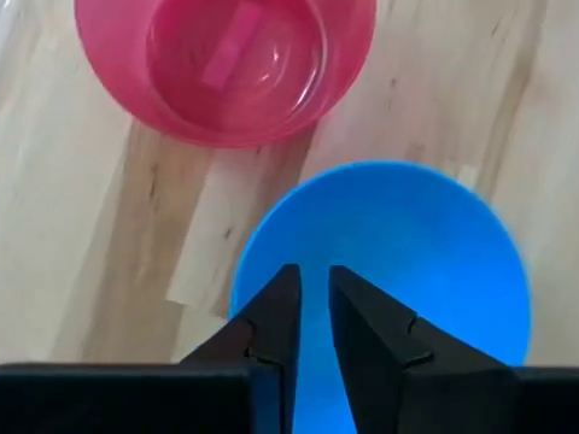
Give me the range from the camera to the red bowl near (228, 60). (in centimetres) 19.7 centimetres.
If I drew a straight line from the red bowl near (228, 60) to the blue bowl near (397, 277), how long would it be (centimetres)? 13.8 centimetres.
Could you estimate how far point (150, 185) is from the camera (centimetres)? 19.2 centimetres.
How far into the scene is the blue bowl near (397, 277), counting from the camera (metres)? 0.196 metres.
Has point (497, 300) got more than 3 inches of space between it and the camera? Yes.
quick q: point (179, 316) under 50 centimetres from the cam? Yes.
